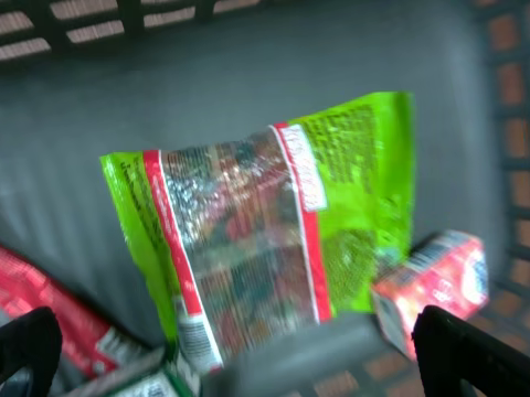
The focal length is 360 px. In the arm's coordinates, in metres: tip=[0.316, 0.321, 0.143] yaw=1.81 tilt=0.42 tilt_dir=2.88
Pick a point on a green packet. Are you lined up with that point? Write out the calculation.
Green packet: pixel (264, 216)
Spot straight below the gripper: (199, 246)
Error right in the image: about 0.035 m
Error up in the image: about 0.014 m
Image right, in the arm's axes = (cos(yaw), sin(yaw)) = (cos(1.81), sin(1.81)) = (-0.237, 0.972)
Image up, in the arm's axes = (-sin(yaw), cos(yaw)) = (-0.972, -0.237)
Move = error right * image right + error up * image up = 0.035 * (-0.237, 0.972) + 0.014 * (-0.972, -0.237) = (-0.022, 0.031) m
New position = tip + move = (0.316, 0.321) + (-0.022, 0.031) = (0.294, 0.352) m
Distance to move = sqrt((-0.022)^2 + 0.031^2) = 0.038 m
Lined up (within 0.02 m)? 0.038 >= 0.02, so no
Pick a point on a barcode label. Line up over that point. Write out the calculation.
Barcode label: pixel (198, 345)
Spot straight below the gripper: (199, 246)
Error right in the image: about -0.001 m
Error up in the image: about -0.058 m
Image right, in the arm's axes = (cos(yaw), sin(yaw)) = (cos(1.81), sin(1.81)) = (-0.237, 0.972)
Image up, in the arm's axes = (-sin(yaw), cos(yaw)) = (-0.972, -0.237)
Move = error right * image right + error up * image up = -0.001 * (-0.237, 0.972) + (-0.058) * (-0.972, -0.237) = (0.057, 0.013) m
New position = tip + move = (0.316, 0.321) + (0.057, 0.013) = (0.373, 0.334) m
Distance to move = sqrt(0.057^2 + 0.013^2) = 0.058 m
Lined up before moving (within 0.02 m)? 0.058 >= 0.02, so no
